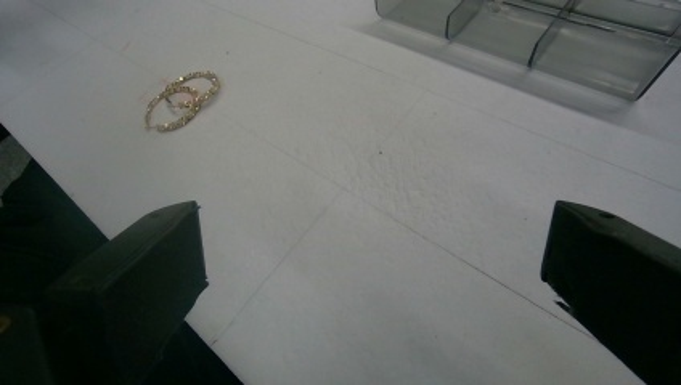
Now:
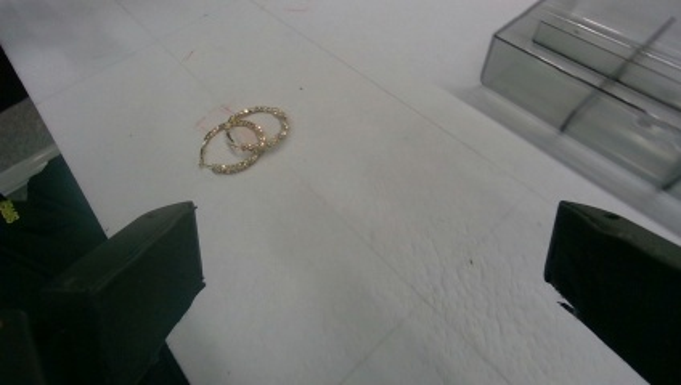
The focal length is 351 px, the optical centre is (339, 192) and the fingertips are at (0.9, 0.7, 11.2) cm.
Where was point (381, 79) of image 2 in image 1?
[295, 31]
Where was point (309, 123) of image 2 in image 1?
[237, 78]
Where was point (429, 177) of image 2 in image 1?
[341, 97]
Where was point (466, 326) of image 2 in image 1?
[380, 201]
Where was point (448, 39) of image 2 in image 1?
out of view
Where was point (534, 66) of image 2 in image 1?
out of view
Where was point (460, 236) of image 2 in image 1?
[370, 136]
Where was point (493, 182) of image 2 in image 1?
[396, 90]
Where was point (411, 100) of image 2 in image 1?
[322, 42]
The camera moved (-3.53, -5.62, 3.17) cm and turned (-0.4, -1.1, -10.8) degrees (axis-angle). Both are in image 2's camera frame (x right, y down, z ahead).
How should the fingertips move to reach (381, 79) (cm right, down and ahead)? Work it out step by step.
In image 1: (295, 31)
Lens distortion: small
Corrected for the turn = (295, 31) rotated by (0.4, 1.1, 10.8) degrees = (333, 23)
Parallax in y = 23 - 79 = -56 px
Pixels from centre = 23 - 192 = -169 px
Depth = (focal length * move down - pixels from centre * move ahead) / parallax = (351 * (-5.62) - (-169) * 3.17) / (-56) = (-1972.62 - (-535.73)) / (-56) = -1436.89 / (-56) = 25.7 cm
Right of the camera = (x - centre x) * depth / focal length = (381 - 339) * 25.7 / 351 = 3.1 cm
Down from the camera = (y - centre y) * depth / focal length = (79 - 192) * 25.7 / 351 = -8.3 cm
Offset = (right, down, depth) - fingertips = (3.1, -8.3, 25.7) - (0.9, 0.7, 11.2) = (2.2, -9.0, 14.5) cm
Between the fingers? no
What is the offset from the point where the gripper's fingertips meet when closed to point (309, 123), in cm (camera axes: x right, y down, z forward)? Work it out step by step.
In image 1: (237, 78)
Lens distortion: small
Corrected for the turn = (237, 78) rotated by (0.4, 1.1, 10.8) degrees = (267, 59)
Parallax in y = 59 - 123 = -64 px
Pixels from centre = 59 - 192 = -133 px
Depth = (focal length * move down - pixels from centre * move ahead) / parallax = (351 * (-5.62) - (-133) * 3.17) / (-64) = (-1972.62 - (-421.61)) / (-64) = -1551.01 / (-64) = 24.2 cm
Right of the camera = (x - centre x) * depth / focal length = (309 - 339) * 24.2 / 351 = -2.1 cm
Down from the camera = (y - centre y) * depth / focal length = (123 - 192) * 24.2 / 351 = -4.8 cm
Offset = (right, down, depth) - fingertips = (-2.1, -4.8, 24.2) - (0.9, 0.7, 11.2) = (-3.0, -5.5, 13.0) cm
Between the fingers? no
